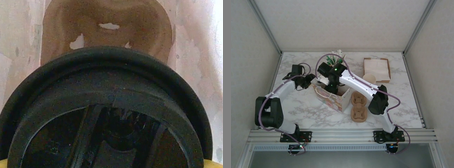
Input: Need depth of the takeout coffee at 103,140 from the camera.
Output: 77mm
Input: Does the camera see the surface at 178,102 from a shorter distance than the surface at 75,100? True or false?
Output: False
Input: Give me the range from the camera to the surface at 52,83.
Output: 89mm
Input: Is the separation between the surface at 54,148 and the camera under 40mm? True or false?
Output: False
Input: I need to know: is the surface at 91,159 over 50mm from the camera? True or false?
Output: True
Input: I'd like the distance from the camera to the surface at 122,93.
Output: 73mm
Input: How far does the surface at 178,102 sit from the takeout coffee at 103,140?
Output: 35mm
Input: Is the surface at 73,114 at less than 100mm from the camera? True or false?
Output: True
